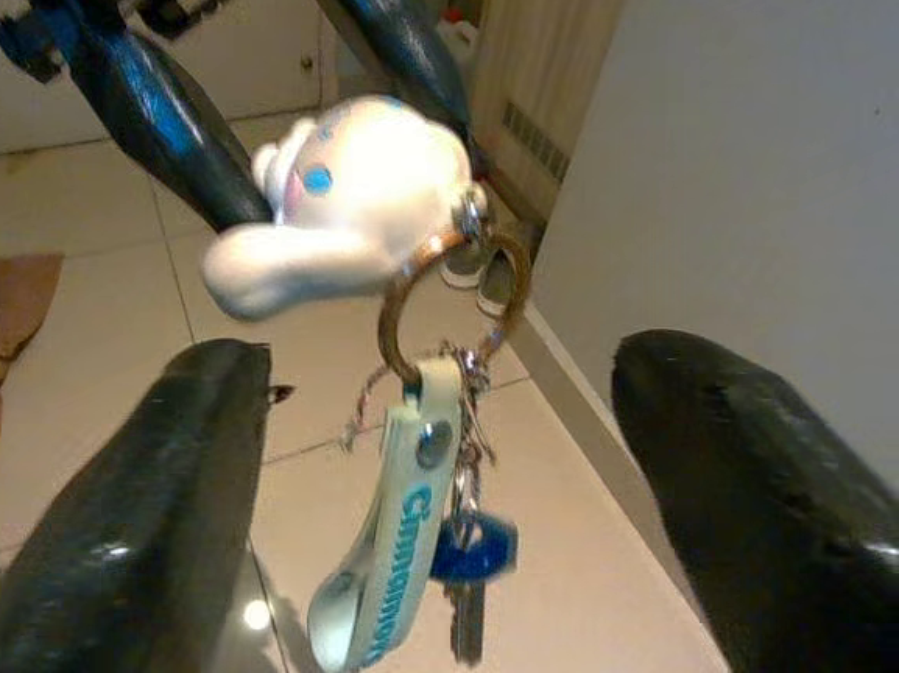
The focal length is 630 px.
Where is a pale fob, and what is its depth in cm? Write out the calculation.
Location: (363, 181)
Edge pixels: (213, 294), (447, 128)
Apparent size = sqrt((447 - 213)^2 + (294 - 128)^2) = 287 px
Actual size: about 5.1 cm
Distance from the camera = focal length * actual size / apparent size = 630 * 5.1 / 287 = 11.2 cm
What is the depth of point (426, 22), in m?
0.136
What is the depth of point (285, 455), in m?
0.937
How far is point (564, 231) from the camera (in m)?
0.910
